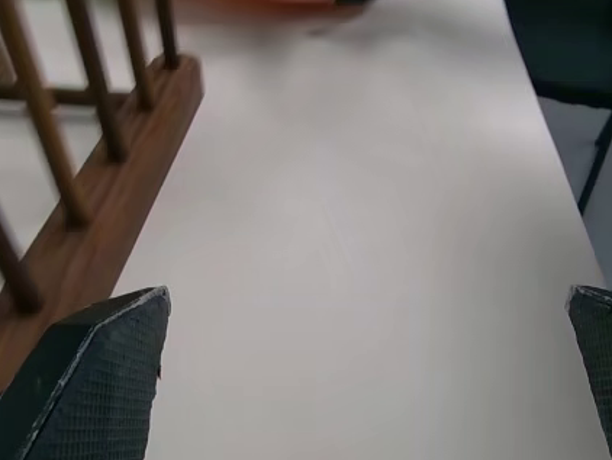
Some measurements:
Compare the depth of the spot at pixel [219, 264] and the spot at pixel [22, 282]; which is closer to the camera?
the spot at pixel [22, 282]
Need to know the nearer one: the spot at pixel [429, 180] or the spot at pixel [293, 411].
the spot at pixel [293, 411]
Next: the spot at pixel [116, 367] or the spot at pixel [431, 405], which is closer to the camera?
the spot at pixel [116, 367]
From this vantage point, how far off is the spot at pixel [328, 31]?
34.7 cm
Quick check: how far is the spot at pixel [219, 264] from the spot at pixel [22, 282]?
6.8 cm
